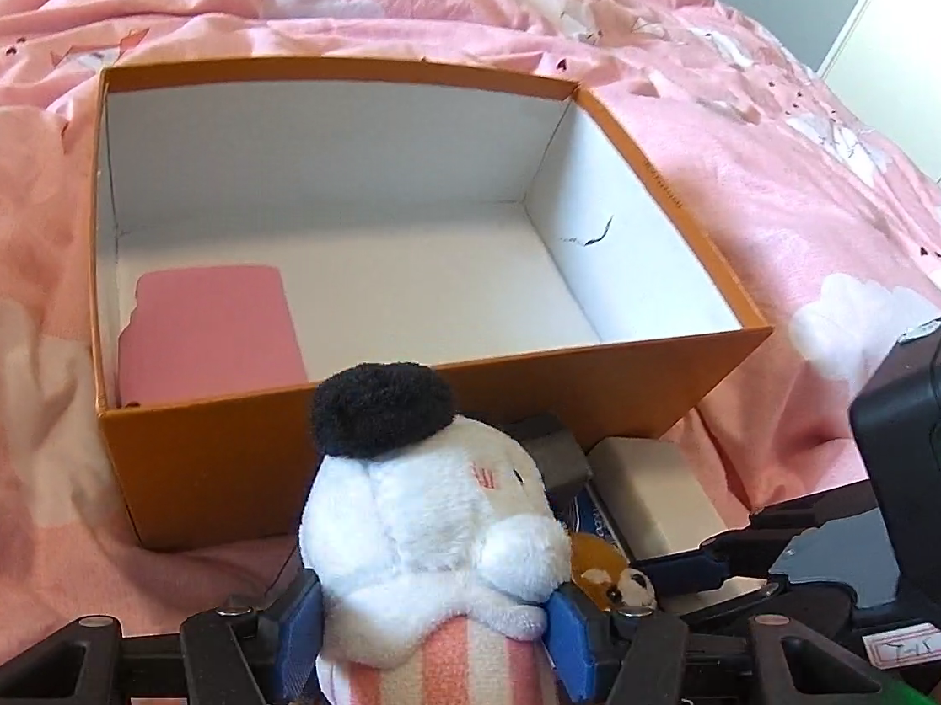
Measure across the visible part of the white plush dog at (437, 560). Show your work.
Actual size ≈ 6.1 cm
Opposite edges: (303, 560), (569, 560)
Apparent size = 569 - 303 = 266 px
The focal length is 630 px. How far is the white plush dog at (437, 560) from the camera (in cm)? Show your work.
Distance = focal length × actual size / apparent size = 630 × 6.1 / 266 = 14.4 cm
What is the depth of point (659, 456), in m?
0.318
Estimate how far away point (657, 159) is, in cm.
43.0
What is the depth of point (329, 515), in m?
0.143
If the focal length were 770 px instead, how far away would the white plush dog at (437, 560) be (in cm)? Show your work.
Distance = focal length × actual size / apparent size = 770 × 6.1 / 266 = 17.7 cm
